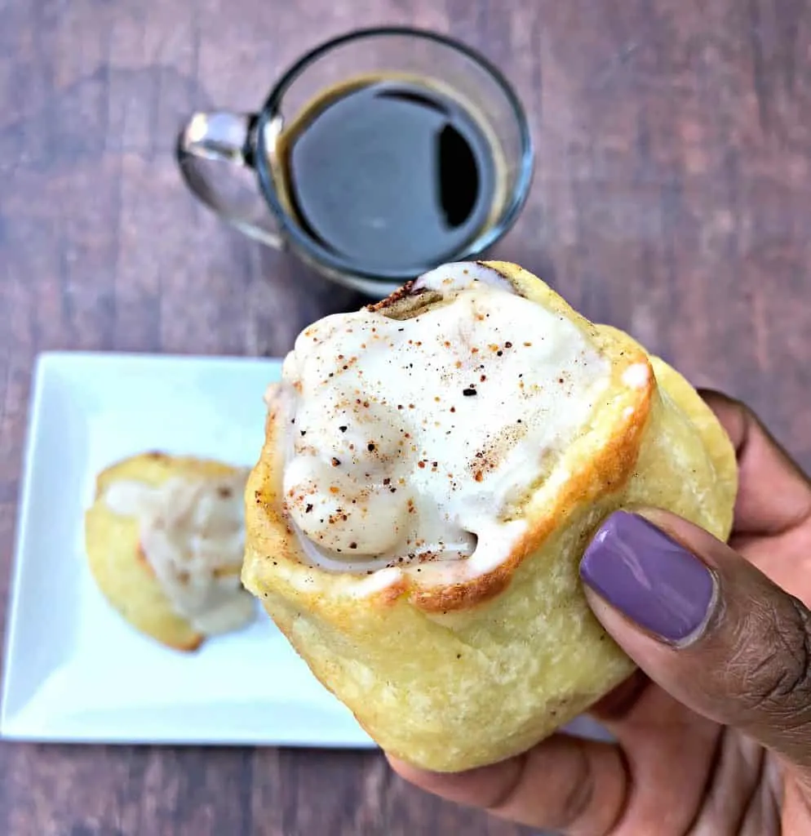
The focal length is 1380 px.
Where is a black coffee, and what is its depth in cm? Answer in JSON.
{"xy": [390, 175], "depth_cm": 44.6}
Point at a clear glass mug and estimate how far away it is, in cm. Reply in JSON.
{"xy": [305, 90], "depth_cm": 44.9}
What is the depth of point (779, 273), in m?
0.482
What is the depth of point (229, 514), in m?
0.444
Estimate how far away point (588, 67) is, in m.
0.498
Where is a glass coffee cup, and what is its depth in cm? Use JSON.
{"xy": [373, 158], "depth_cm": 44.7}
